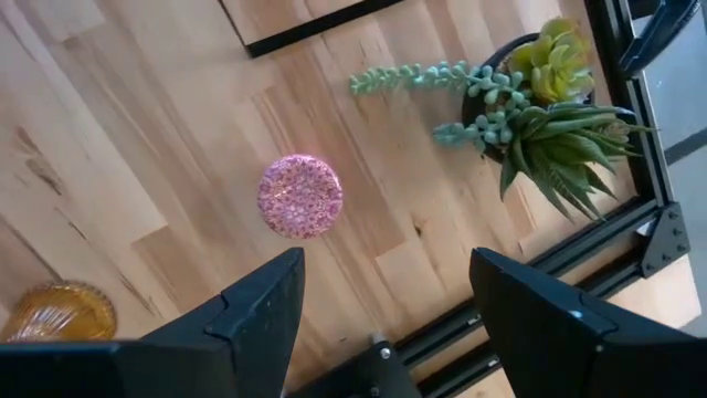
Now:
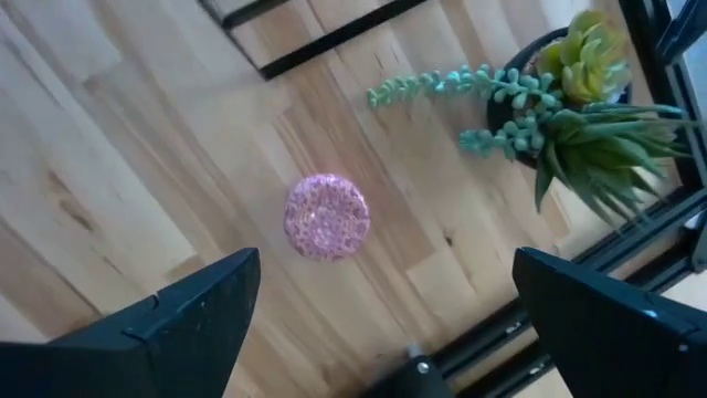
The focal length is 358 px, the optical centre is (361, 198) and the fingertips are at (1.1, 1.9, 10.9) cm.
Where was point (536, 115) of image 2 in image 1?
[505, 111]
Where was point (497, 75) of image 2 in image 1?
[473, 72]
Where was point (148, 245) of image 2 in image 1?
[118, 213]
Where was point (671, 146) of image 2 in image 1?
[625, 147]
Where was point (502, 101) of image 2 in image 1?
[475, 95]
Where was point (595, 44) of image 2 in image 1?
[563, 49]
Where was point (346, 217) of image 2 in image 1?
[319, 196]
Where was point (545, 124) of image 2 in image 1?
[513, 120]
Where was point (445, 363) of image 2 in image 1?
[407, 350]
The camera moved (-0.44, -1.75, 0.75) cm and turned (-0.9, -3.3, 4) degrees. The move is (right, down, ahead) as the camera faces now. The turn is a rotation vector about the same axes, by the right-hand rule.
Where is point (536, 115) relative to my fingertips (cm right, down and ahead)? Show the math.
In image 1: (505, 111)
Lens distortion: small
With the camera's turn undone = (505, 111) rotated by (0.9, 3.3, -4) degrees = (523, 92)
Parallax in y = 92 − 115 = -23 px
Pixels from centre = 92 − 198 = -106 px
Depth = (focal length × move down − pixels from centre × move ahead) ÷ parallax = (358 × (-1.75) − (-106) × 0.75) ÷ (-23) = (-626.5 − (-79.5)) ÷ (-23) = -547 ÷ (-23) = 23.8 cm
Right of the camera = (x − centre x) × depth ÷ focal length = (536 − 361) × 23.8 ÷ 358 = 11.6 cm
Down from the camera = (y − centre y) × depth ÷ focal length = (115 − 198) × 23.8 ÷ 358 = -5.5 cm
Offset = (right, down, depth) − fingertips = (11.6, -5.5, 23.8) − (1.1, 1.9, 10.9) = (10.5, -7.4, 12.9) cm
Would the fingertips close on that exact spot? no
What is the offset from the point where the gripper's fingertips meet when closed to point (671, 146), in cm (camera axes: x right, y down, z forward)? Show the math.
In image 1: (625, 147)
Lens distortion: small
With the camera's turn undone = (625, 147) rotated by (0.9, 3.3, -4) degrees = (654, 119)
Parallax in y = 119 − 146 = -27 px
Pixels from centre = 119 − 198 = -79 px
Depth = (focal length × move down − pixels from centre × move ahead) ÷ parallax = (358 × (-1.75) − (-79) × 0.75) ÷ (-27) = (-626.5 − (-59.25)) ÷ (-27) = -567.25 ÷ (-27) = 21.0 cm
Right of the camera ≈ 18.4 cm
Down from the camera ≈ -3.1 cm
Offset = (right, down, depth) − fingertips = (18.4, -3.1, 21.0) − (1.1, 1.9, 10.9) = (17.3, -5.0, 10.1) cm
Would the fingertips close on that exact spot? no
